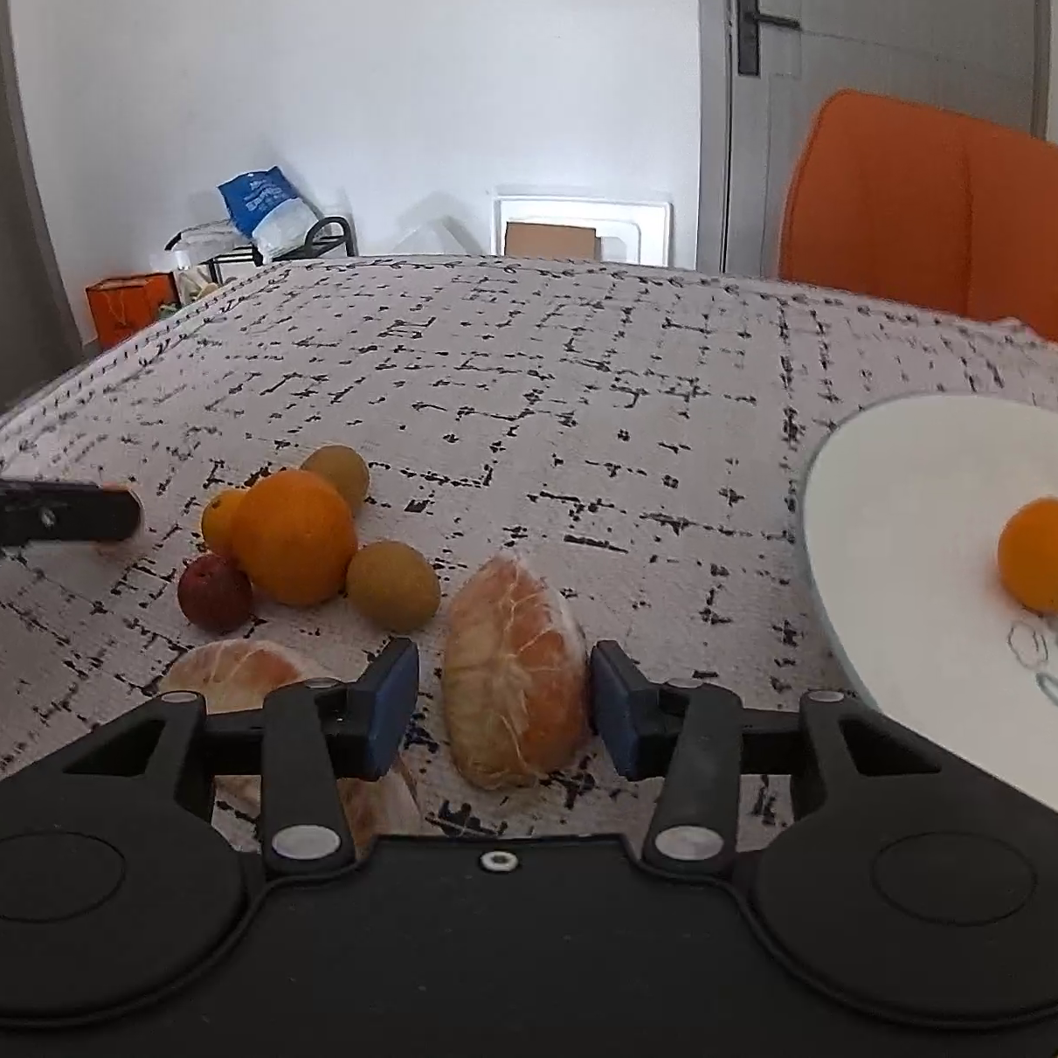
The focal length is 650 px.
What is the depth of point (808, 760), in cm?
7.4
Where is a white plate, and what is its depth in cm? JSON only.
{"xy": [929, 649], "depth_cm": 15.3}
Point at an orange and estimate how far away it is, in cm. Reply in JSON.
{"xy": [293, 527], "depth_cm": 17.6}
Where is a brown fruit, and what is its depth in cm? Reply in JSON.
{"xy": [216, 591], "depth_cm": 18.2}
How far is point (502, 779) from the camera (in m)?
0.14
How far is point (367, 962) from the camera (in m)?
0.04
